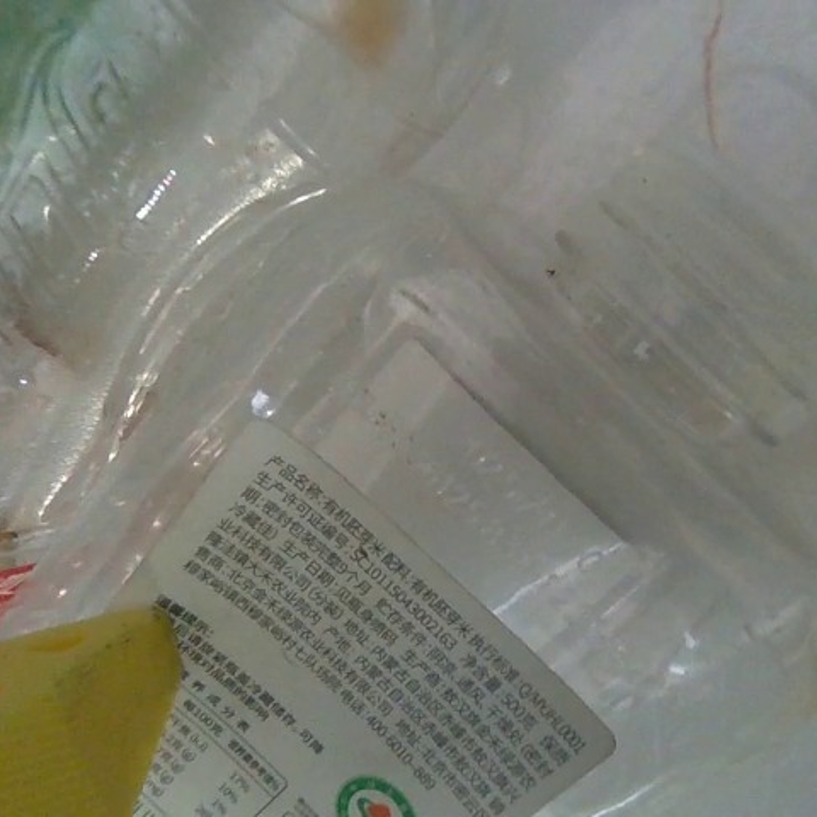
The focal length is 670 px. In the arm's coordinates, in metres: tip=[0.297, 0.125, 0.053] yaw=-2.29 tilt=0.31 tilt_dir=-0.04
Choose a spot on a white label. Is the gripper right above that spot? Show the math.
White label: at (378, 632)
Spot straight below the gripper: (507, 647)
Gap right in the picture ≈ -0.014 m
Gap up in the picture ≈ 0.006 m
Picture right, in the arm's axes = (cos(yaw), sin(yaw)) = (cos(-2.29), sin(-2.29)) = (-0.659, -0.752)
Picture up, in the arm's axes = (-sin(yaw), cos(yaw)) = (0.752, -0.659)
Move = gap right × picture right + gap up × picture up = -0.014 × (-0.659, -0.752) + 0.006 × (0.752, -0.659) = (0.014, 0.007) m
Goal = tip + move = (0.297, 0.125) + (0.014, 0.007) = (0.311, 0.132) m
Distance to move = √(0.014² + 0.007²) = 0.016 m
Lined up (within 0.02 m)? 0.016 < 0.02, so yes
